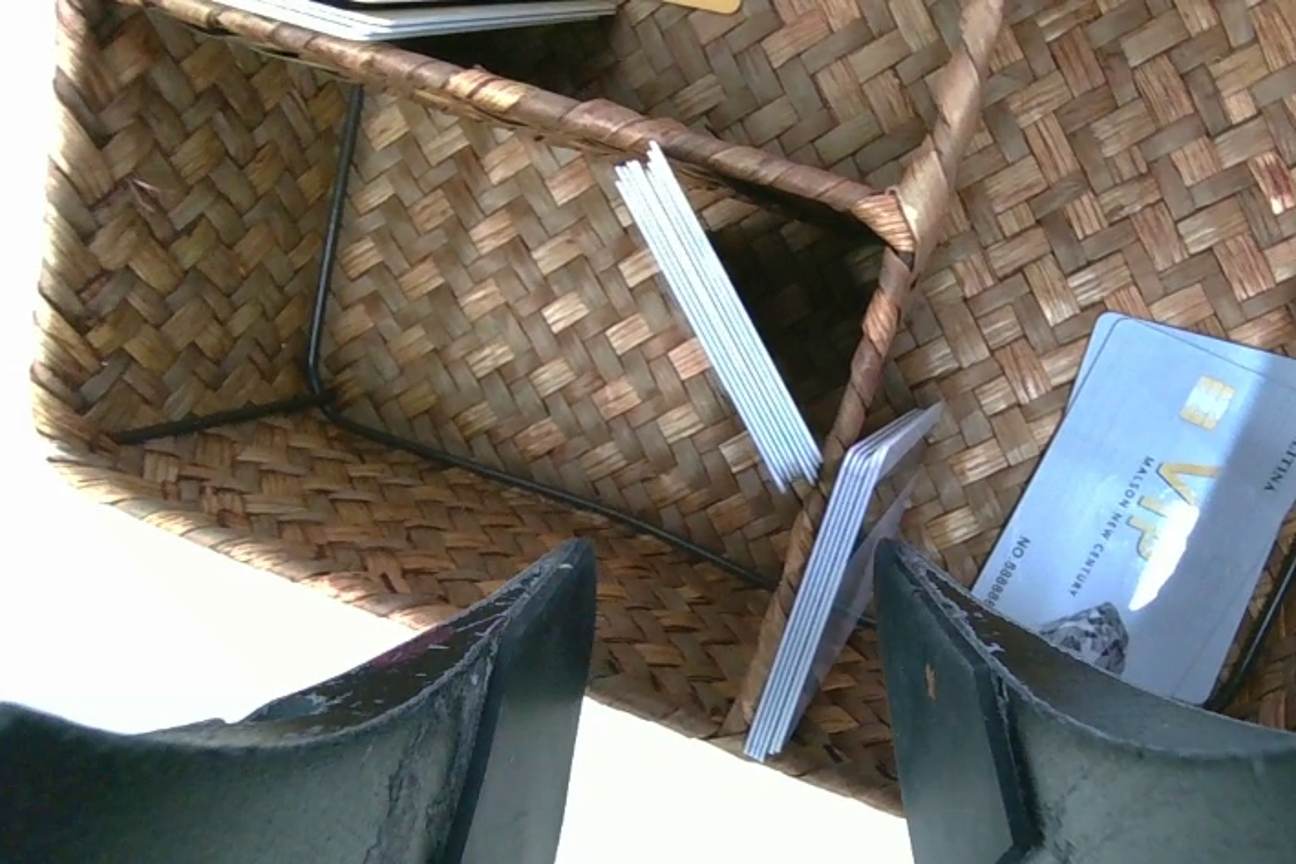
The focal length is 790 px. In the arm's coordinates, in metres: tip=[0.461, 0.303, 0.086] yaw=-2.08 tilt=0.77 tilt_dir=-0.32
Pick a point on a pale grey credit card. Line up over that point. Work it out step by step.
Pale grey credit card: pixel (1189, 446)
Going straight down, the gripper lands at: (778, 499)
Offset right in the image ~ 0.096 m
Offset up in the image ~ 0.017 m
Image right, in the arm's axes = (cos(yaw), sin(yaw)) = (cos(-2.08), sin(-2.08)) = (-0.487, -0.873)
Image up, in the arm's axes = (-sin(yaw), cos(yaw)) = (0.873, -0.487)
Move = offset right * image right + offset up * image up = 0.096 * (-0.487, -0.873) + 0.017 * (0.873, -0.487) = (-0.032, -0.092) m
Goal = tip + move = (0.461, 0.303) + (-0.032, -0.092) = (0.429, 0.211) m
Length of the move = sqrt((-0.032)**2 + (-0.092)**2) = 0.097 m
Already lined up (within 0.02 m)? 0.097 >= 0.02, so no
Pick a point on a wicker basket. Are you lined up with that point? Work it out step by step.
Wicker basket: pixel (1189, 163)
Going straight down, the gripper lands at: (778, 499)
Offset right in the image ~ 0.092 m
Offset up in the image ~ 0.080 m
Image right, in the arm's axes = (cos(yaw), sin(yaw)) = (cos(-2.08), sin(-2.08)) = (-0.487, -0.873)
Image up, in the arm's axes = (-sin(yaw), cos(yaw)) = (0.873, -0.487)
Move = offset right * image right + offset up * image up = 0.092 * (-0.487, -0.873) + 0.080 * (0.873, -0.487) = (0.025, -0.119) m
Goal = tip + move = (0.461, 0.303) + (0.025, -0.119) = (0.486, 0.184) m
Length of the move = sqrt(0.025**2 + (-0.119)**2) = 0.122 m
Lined up (within 0.02 m)? 0.122 >= 0.02, so no
